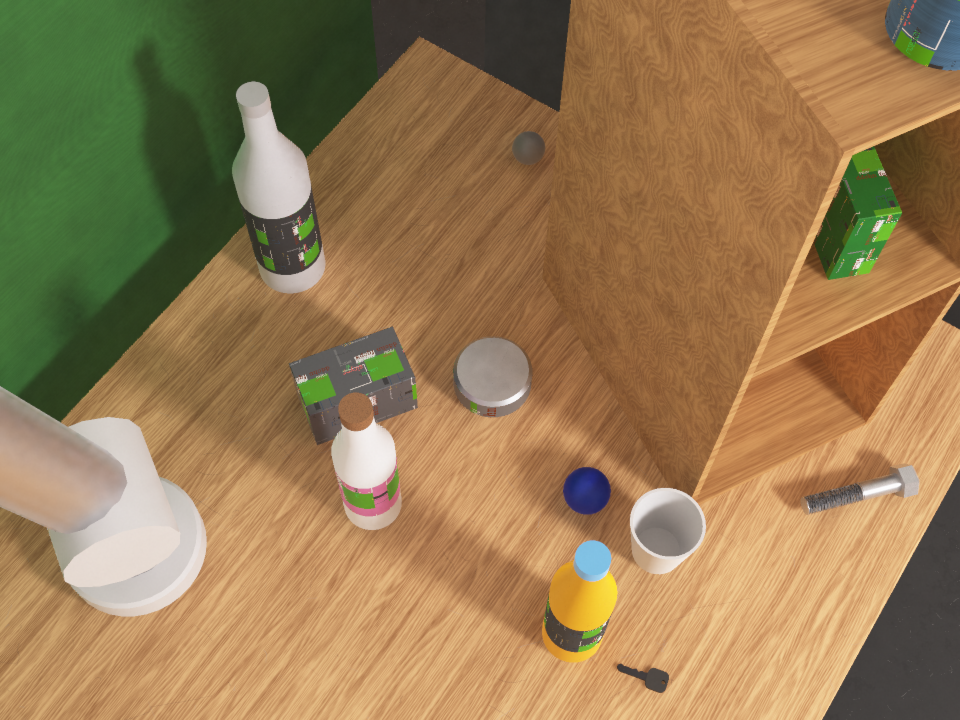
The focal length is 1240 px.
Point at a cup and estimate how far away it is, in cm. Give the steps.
Position in the image: (665, 529)
Endpoints: (668, 488), (668, 571)
Size in pixels = 571 − 488 = 83 px
Actual size ≈ 8.1 cm
Depth = focal length × actual size / size in pixels = 1240 × 8.1 / 83 = 121.0 cm
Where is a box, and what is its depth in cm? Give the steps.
Position in the image: (354, 372)
Endpoints: (301, 405), (409, 364)
Size in pixels = √((409 − 301)² + (405 − 364)²) = 116 px
Actual size ≈ 11.9 cm
Depth = focal length × actual size / size in pixels = 1240 × 11.9 / 116 = 127.2 cm
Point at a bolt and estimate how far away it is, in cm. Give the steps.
Position in the image: (865, 490)
Endpoints: (801, 506), (917, 476)
Size in pixels = √((917 − 801)² + (506 − 476)²) = 120 px
Actual size ≈ 12.5 cm
Depth = focal length × actual size / size in pixels = 1240 × 12.5 / 120 = 129.2 cm
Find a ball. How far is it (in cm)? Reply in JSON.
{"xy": [528, 148], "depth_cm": 146.4}
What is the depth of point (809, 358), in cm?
136.9
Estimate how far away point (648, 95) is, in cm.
96.9
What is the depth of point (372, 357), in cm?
128.9
